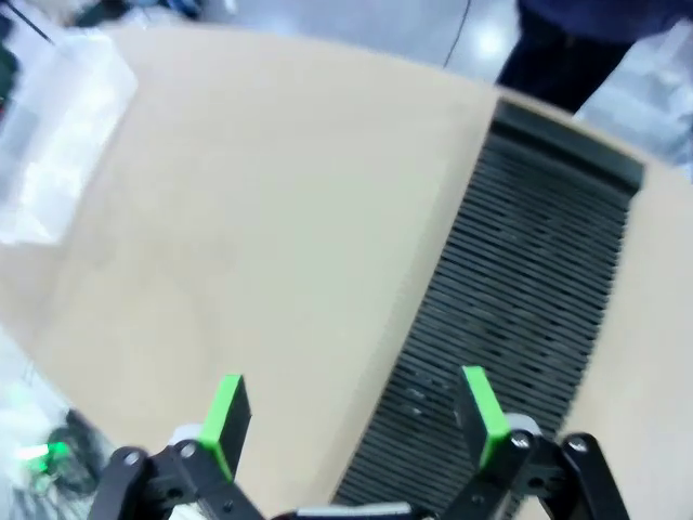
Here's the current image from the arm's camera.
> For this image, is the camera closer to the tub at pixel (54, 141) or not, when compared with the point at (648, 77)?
Yes.
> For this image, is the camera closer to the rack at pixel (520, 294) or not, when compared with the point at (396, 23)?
Yes.
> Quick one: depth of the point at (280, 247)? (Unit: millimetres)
416 millimetres.
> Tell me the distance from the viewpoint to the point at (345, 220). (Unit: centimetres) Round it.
41 centimetres.
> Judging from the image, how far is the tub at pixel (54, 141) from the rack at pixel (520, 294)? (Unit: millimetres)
583 millimetres.
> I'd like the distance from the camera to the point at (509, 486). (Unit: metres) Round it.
0.08 metres.
